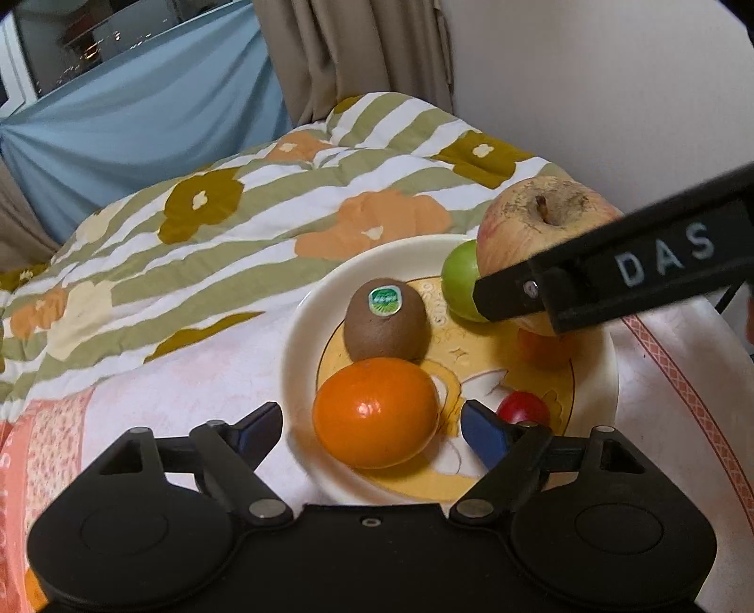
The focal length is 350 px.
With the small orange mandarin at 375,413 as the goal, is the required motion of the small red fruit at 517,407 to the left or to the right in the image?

Left.

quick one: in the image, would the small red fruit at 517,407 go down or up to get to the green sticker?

Up.

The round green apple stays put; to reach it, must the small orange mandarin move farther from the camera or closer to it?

Farther.

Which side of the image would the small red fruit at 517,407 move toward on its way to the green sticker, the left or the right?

Left.

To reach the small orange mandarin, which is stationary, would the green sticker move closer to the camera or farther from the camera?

Closer.

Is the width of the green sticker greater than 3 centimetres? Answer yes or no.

No.

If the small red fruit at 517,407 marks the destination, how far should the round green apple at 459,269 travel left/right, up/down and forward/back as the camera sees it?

Right: 2.0 centimetres, down: 7.5 centimetres and back: 4.3 centimetres.

